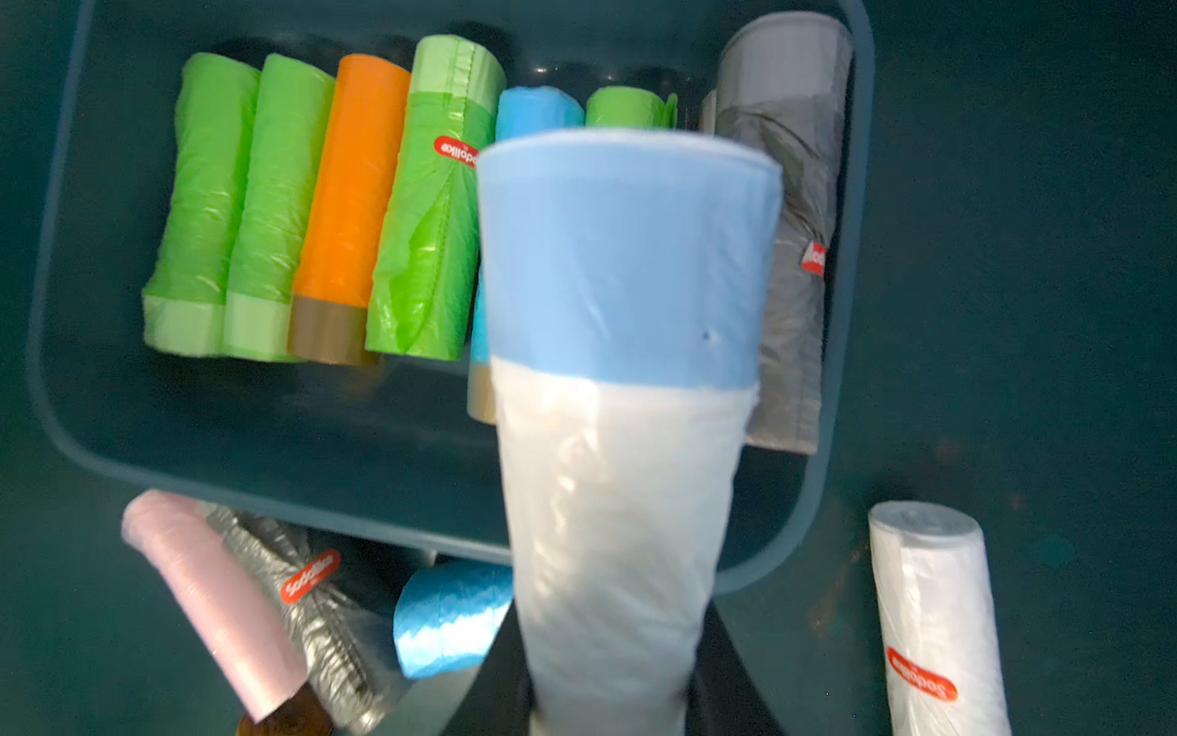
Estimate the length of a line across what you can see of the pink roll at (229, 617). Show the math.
Actual size ≈ 12.7 cm
Endpoints: (141, 494), (288, 698)
Size in the image = √((288 - 141)² + (698 - 494)²) = 251 px
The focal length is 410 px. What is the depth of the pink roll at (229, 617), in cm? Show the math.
Depth = focal length × actual size / size in the image = 410 × 12.7 / 251 = 20.7 cm
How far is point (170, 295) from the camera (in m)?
0.21
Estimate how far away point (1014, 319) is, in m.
0.22
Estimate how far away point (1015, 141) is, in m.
0.22
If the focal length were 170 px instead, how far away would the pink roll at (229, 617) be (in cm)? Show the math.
Depth = focal length × actual size / size in the image = 170 × 12.7 / 251 = 8.6 cm
